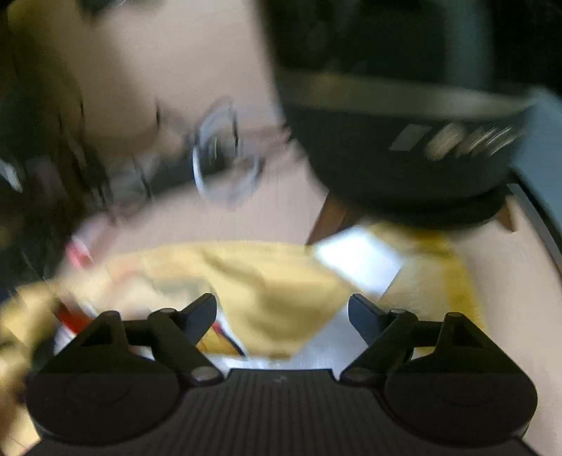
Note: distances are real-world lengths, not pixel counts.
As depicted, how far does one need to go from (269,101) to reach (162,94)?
0.17 m

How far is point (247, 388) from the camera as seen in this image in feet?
0.17

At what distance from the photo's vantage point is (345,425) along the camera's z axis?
38 millimetres

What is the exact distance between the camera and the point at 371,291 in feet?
0.59

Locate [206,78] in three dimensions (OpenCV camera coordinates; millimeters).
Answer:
(-106, -227, 313)

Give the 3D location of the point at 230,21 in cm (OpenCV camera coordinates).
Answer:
(-6.5, -28.1, 25.1)

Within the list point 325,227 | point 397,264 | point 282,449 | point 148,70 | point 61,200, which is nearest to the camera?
point 282,449

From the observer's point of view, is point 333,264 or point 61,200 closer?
point 333,264

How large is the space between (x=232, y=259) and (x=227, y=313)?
5.1 centimetres

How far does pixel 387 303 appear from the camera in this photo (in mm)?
170

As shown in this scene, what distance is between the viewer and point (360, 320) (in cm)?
12.1

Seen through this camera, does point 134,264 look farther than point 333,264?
Yes

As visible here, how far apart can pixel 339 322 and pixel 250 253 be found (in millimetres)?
98

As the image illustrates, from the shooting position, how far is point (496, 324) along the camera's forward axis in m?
0.13

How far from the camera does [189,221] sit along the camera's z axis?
28.6cm

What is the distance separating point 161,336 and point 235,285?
13.7 centimetres

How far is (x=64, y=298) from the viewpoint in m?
0.25

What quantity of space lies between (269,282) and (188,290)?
2.90 inches

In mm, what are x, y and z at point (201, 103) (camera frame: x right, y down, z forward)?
(-118, -199, 343)

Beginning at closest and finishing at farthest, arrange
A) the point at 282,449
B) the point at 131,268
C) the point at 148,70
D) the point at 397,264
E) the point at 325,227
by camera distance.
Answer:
the point at 282,449 → the point at 397,264 → the point at 325,227 → the point at 131,268 → the point at 148,70

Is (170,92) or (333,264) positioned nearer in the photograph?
(333,264)

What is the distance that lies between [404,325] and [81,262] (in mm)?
386

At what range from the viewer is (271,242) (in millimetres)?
225
